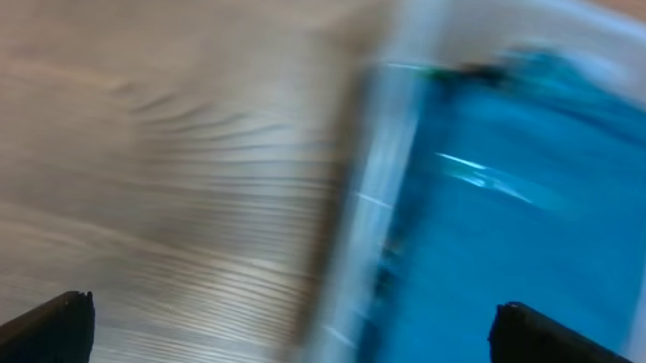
What's the depth to the surface at (487, 315) in cm?

roughly 27.5 centimeters

i need the depth for the surface at (74, 327)
I need it in cm.

roughly 8.5 centimeters

Which of the surface at (296, 281) and the surface at (503, 282) is the camera farther from?

the surface at (296, 281)

How far is the surface at (91, 266) from where the picture was taken in cm?

roughly 33.5 centimeters

How far do you reckon the surface at (180, 312) is from the surface at (487, 315) in cm?

roughly 23.9 centimeters

From this vantage point, how far off is the surface at (154, 354) in cm?

roughly 35.0 centimeters

What's the depth of the surface at (180, 312) in this frame in cm?

roughly 35.4 centimeters

What's the spatial distance between the surface at (74, 327) and the surface at (91, 266) in cm?

roughly 28.8 centimeters

